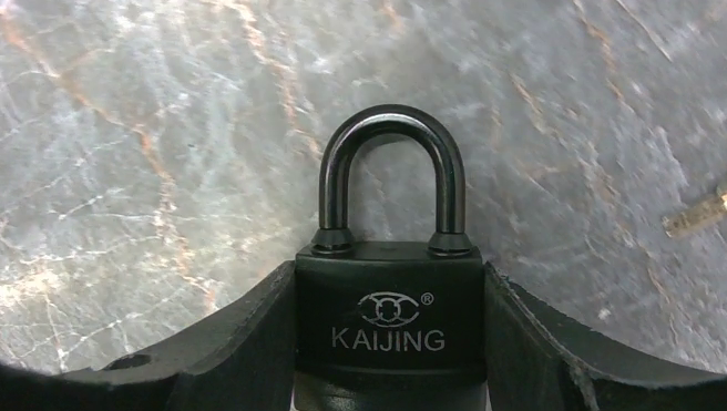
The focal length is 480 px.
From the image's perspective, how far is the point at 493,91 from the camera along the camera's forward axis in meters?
0.142

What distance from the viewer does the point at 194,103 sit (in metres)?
0.148

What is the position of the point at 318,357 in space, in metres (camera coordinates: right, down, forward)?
(-0.008, 0.029, 0.091)

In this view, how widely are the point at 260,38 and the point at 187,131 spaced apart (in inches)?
1.41

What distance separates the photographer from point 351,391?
0.128 m

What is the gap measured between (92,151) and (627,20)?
0.165 m

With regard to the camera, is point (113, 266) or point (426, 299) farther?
point (113, 266)

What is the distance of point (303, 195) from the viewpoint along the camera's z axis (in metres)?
0.151

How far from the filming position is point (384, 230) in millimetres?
152

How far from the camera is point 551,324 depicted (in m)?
0.087

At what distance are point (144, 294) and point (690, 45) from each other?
0.187 m

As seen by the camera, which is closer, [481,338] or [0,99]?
[481,338]

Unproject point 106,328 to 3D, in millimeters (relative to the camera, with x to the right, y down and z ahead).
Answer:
(-85, 41, 164)

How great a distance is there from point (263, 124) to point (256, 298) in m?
0.060

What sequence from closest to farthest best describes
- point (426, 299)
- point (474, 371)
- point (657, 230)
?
point (474, 371) < point (426, 299) < point (657, 230)

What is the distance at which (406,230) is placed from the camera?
0.496ft

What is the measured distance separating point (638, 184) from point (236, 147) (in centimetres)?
12.5

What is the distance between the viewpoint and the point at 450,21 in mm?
139

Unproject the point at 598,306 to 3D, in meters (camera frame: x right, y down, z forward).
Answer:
(0.078, 0.033, 0.152)

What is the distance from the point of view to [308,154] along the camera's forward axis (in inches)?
5.85

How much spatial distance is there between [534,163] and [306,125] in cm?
7.1

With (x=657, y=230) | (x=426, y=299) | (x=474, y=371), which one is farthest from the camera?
(x=657, y=230)
